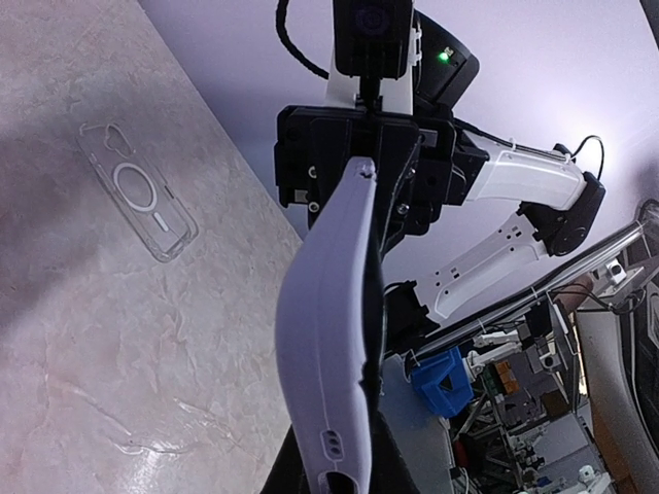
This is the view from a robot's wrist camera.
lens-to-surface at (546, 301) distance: 73.1 centimeters.
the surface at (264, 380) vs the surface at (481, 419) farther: The surface at (481, 419).
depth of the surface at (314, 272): 6.0 centimeters.
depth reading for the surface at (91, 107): 28.6 centimeters.
